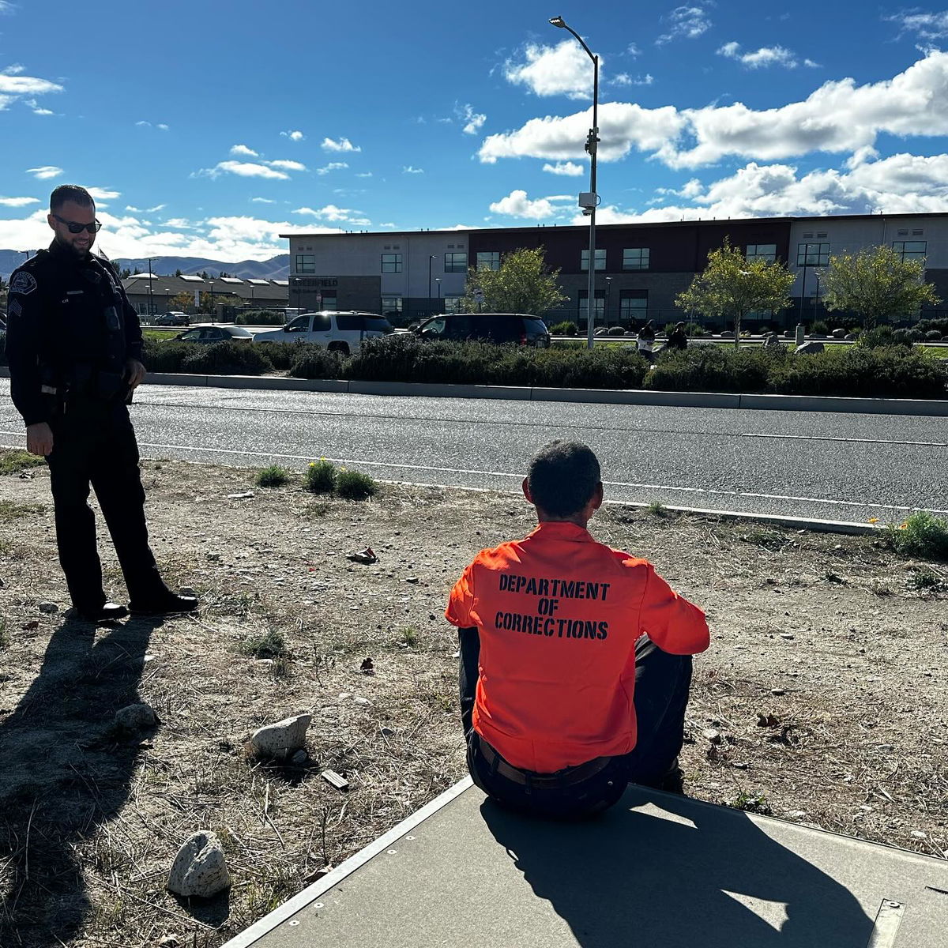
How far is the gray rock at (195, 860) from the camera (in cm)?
247.9
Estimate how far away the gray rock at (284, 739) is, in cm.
321.5
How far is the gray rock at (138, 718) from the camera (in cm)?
339.5
